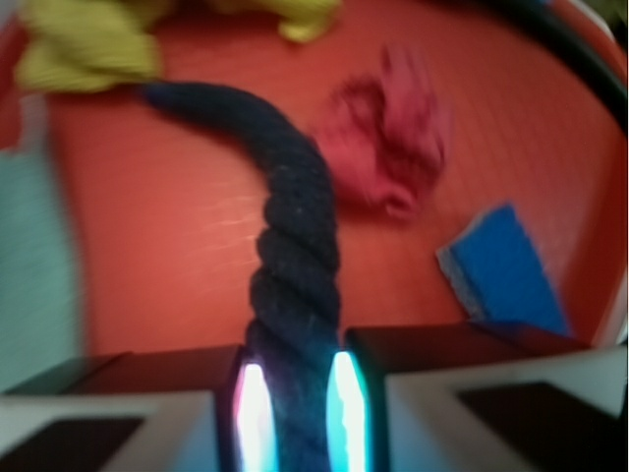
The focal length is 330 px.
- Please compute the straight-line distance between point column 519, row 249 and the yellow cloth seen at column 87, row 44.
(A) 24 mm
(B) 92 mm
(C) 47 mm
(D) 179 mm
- (D)
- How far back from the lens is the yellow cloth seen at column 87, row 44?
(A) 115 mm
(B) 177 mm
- (A)
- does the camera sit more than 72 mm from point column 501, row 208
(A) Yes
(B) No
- (A)
